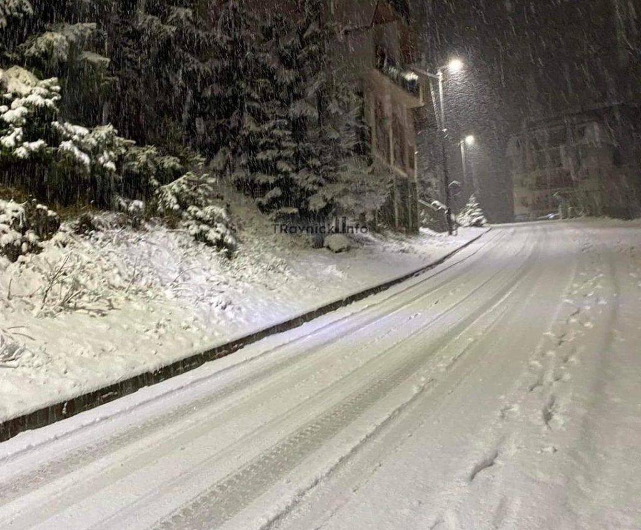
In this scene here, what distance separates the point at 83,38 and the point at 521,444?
10.2m

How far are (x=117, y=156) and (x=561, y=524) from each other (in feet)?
32.9

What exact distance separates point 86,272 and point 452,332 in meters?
6.00

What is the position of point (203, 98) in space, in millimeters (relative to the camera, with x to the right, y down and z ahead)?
(-3991, -5682, 16547)

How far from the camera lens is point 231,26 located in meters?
16.8

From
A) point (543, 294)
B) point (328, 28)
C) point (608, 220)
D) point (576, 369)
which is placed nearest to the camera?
point (576, 369)

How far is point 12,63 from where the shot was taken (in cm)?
888

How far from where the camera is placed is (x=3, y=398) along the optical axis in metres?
4.97

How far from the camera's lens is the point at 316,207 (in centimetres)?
1580

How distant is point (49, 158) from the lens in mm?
8383

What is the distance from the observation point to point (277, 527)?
2.94 m

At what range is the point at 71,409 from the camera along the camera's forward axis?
5.30 metres

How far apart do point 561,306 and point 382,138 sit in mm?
19107

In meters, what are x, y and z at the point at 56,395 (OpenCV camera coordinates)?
(-2.86, 1.42, 5.25)

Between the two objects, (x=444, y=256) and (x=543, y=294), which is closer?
(x=543, y=294)

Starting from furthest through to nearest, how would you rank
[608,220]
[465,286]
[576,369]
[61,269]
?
[608,220], [465,286], [61,269], [576,369]

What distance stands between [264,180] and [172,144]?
12.9 ft

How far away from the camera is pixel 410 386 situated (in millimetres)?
5199

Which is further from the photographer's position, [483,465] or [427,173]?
[427,173]

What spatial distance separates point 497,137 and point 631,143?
17805 millimetres

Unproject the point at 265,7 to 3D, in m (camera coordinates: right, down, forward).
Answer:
(-2.09, -9.71, 18.25)

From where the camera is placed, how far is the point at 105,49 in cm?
1169

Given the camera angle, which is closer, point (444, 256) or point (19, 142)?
point (19, 142)
